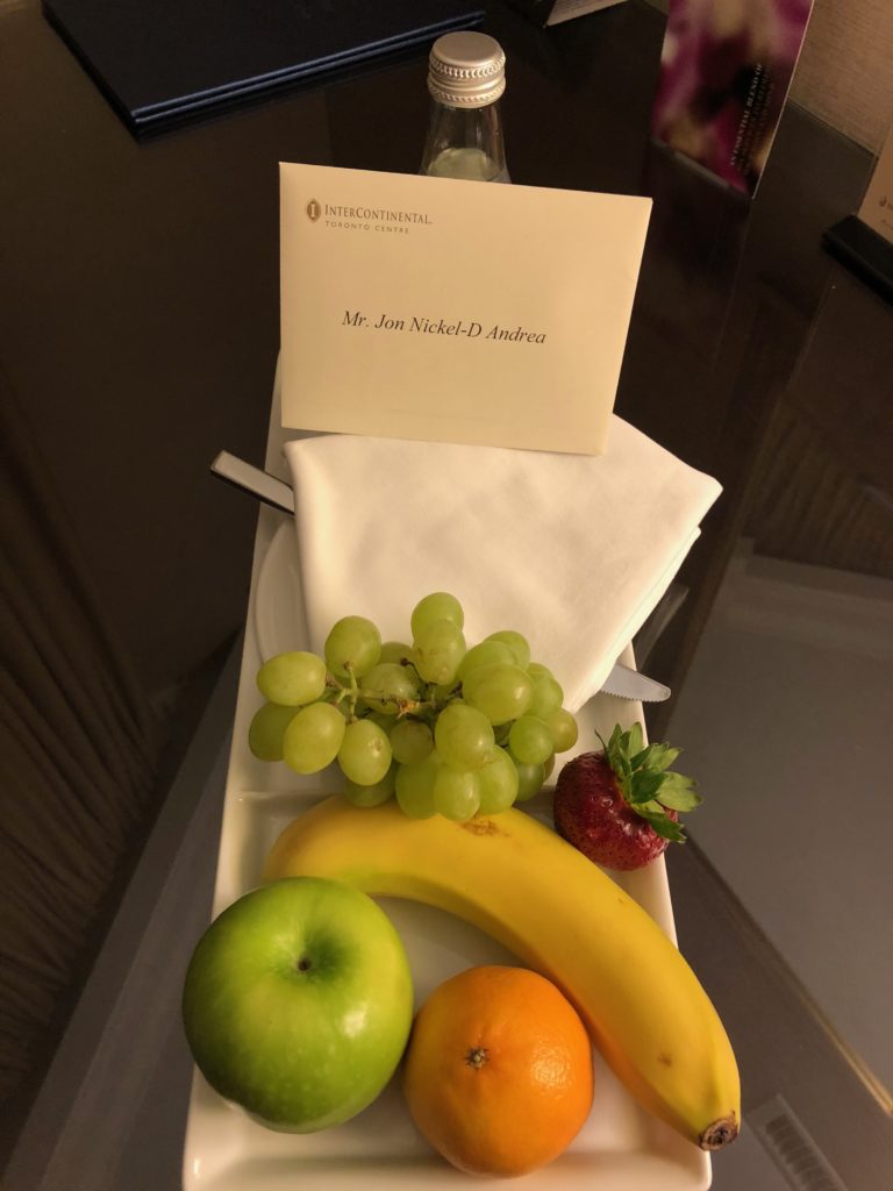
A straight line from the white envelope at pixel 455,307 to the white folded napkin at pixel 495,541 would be 9.5 cm long.
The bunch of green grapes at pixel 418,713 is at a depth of 50.9 cm.
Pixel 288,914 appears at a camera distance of 46.5 cm.
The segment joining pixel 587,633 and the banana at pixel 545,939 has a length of 12.2 cm.
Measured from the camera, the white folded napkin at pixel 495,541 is 58.1 cm away.
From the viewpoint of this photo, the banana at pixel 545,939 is 49.0 cm away.
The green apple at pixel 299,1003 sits 44.7 cm from the camera.
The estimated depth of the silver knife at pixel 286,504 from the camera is 60.2 cm.
